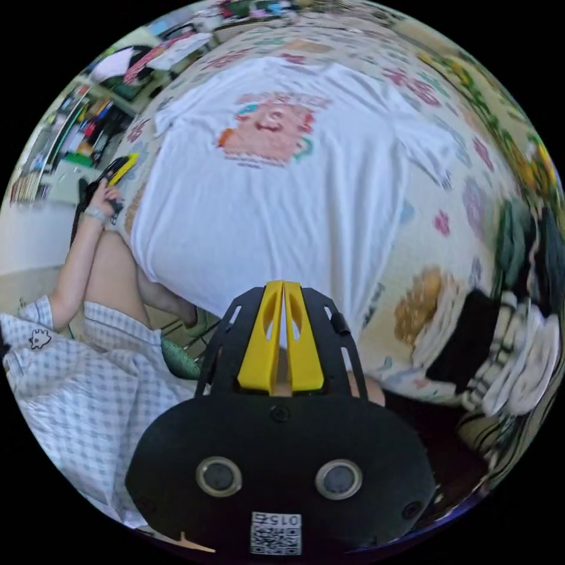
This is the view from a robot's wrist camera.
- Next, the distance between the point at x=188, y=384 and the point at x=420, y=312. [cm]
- 51.5 cm.
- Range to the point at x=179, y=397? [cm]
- 25.2 cm.
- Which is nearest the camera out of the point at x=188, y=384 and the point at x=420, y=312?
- The point at x=420, y=312.
